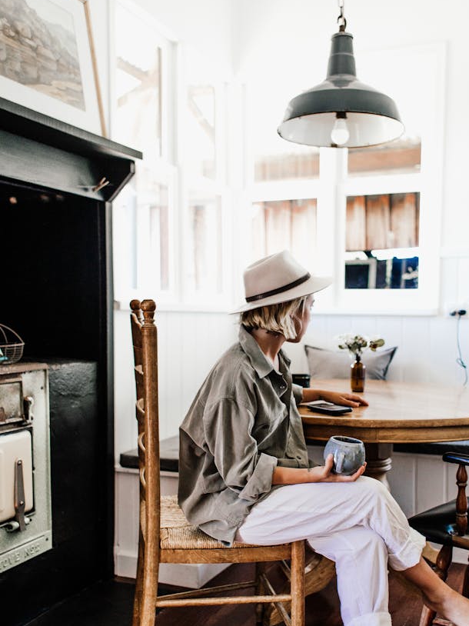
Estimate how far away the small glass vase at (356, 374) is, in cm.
302.1
